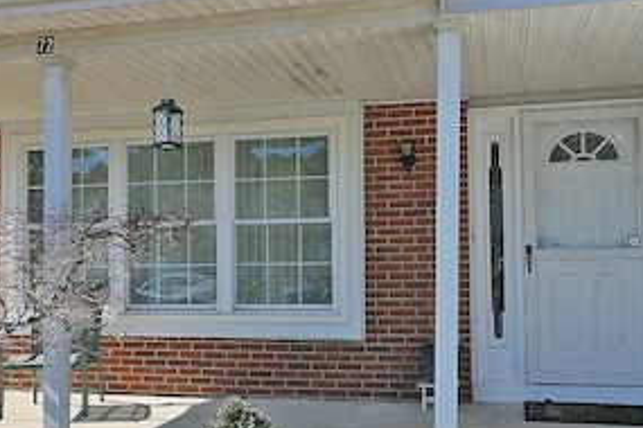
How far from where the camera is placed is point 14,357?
656 centimetres

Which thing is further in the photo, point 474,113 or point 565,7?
point 474,113

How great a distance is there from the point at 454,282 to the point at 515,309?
194 centimetres

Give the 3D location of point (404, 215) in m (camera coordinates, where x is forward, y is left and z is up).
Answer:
(5.52, -0.70, -0.02)

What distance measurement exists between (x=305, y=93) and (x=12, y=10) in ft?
7.34

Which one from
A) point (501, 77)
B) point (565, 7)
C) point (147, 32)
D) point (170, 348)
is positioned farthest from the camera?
point (170, 348)

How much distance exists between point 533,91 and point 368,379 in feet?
8.76

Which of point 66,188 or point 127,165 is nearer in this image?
point 66,188

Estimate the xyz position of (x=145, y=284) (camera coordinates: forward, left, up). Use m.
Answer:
(6.09, 1.60, -0.66)

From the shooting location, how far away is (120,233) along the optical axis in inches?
162

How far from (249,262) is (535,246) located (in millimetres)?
2426

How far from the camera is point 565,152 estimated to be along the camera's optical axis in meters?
5.21

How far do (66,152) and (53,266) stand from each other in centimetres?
94

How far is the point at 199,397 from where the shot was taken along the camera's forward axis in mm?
5752

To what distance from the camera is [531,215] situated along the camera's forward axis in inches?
204

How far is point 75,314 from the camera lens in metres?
3.67

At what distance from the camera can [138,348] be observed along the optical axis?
19.7ft

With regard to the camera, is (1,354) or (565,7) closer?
(565,7)

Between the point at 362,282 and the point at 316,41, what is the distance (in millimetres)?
2222

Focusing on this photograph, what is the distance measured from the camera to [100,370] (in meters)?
5.85

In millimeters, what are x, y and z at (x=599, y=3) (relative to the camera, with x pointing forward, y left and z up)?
(3352, -1409, 1065)

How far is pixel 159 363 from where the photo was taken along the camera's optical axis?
5928mm

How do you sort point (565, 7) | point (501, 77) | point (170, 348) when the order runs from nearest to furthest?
1. point (565, 7)
2. point (501, 77)
3. point (170, 348)
